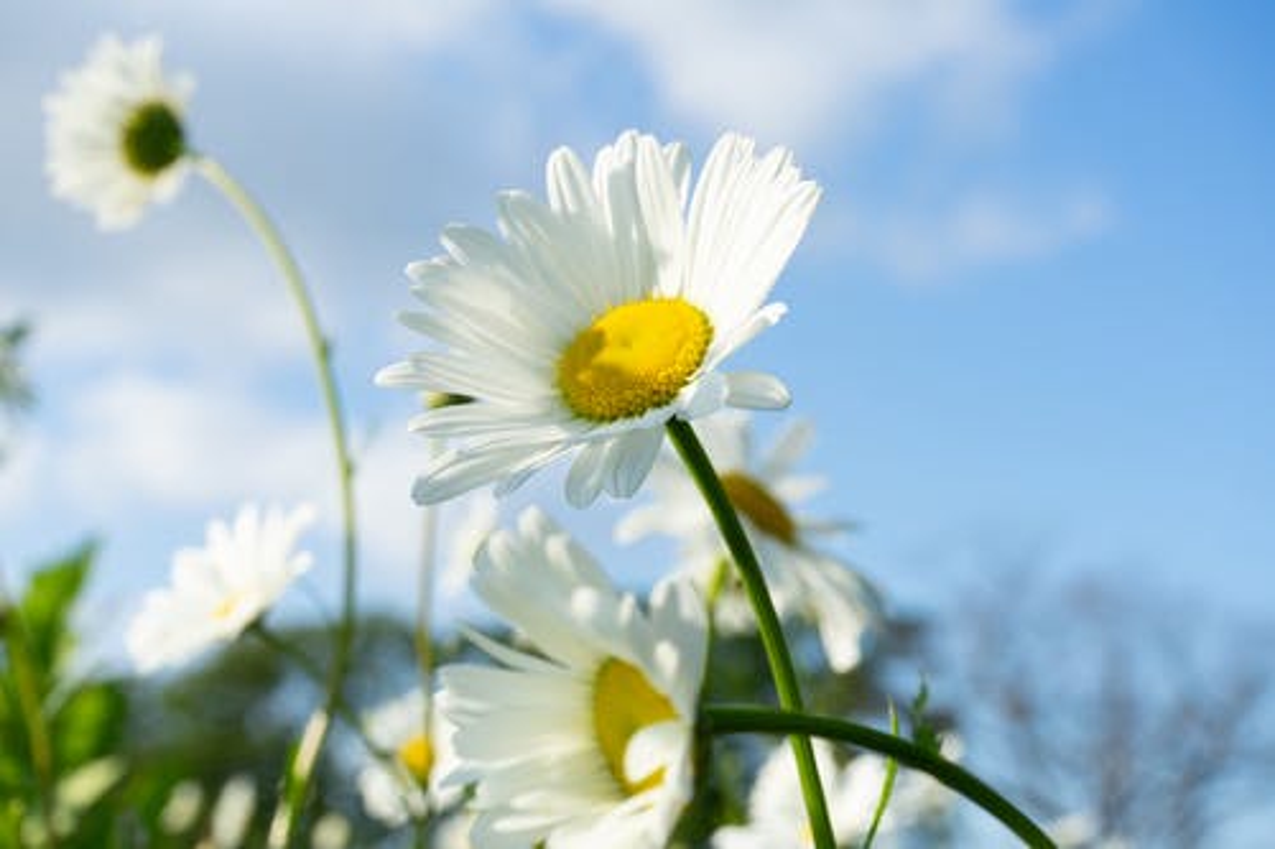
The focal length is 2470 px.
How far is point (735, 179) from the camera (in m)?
0.289
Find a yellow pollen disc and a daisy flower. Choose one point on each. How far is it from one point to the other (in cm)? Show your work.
Yellow pollen disc: at (633, 358), depth ≈ 28.8 cm
Daisy flower: at (603, 312), depth ≈ 29.3 cm
Difference in the image plane ≈ 0.7 cm
Depth difference = 29.3 − 28.8 = 0.5 cm
Straight-line distance = √(difference in the image plane² + depth difference²) = √(0.7² + 0.5²) = 0.9 cm
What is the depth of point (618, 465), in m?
0.281
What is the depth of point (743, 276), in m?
0.283
